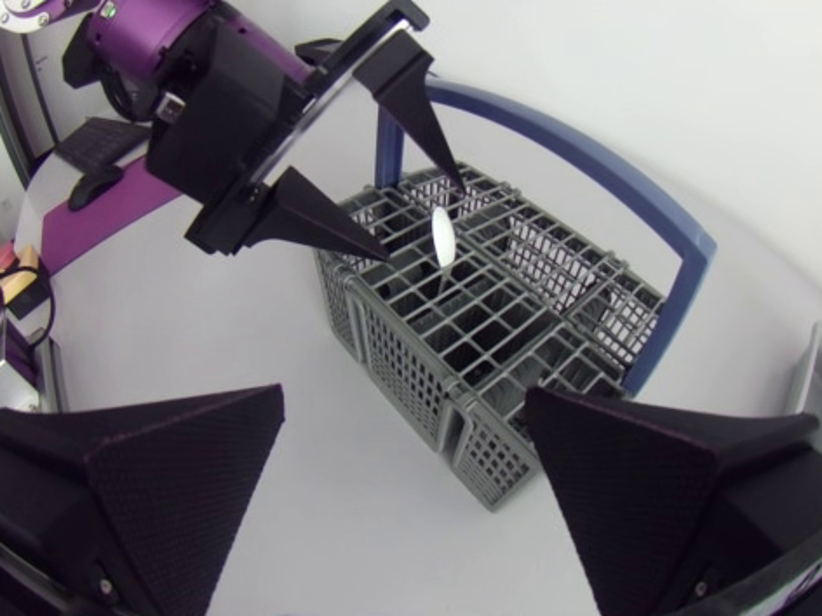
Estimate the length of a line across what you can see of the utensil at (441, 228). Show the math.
Physical size ≈ 3.8 cm
Opposite edges: (438, 205), (449, 270)
Size in the image = √((449 − 438)² + (270 − 205)²) = 66 px
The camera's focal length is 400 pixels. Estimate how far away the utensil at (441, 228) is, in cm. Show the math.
Distance = focal length × physical size ÷ size in the image = 400 × 3.8 ÷ 66 = 23.0 cm
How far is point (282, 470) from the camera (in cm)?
26.2
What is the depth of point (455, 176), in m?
0.197
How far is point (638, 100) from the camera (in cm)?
54.8
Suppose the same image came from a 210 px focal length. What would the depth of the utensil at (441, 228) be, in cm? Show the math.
Distance = focal length × physical size ÷ size in the image = 210 × 3.8 ÷ 66 = 12.1 cm
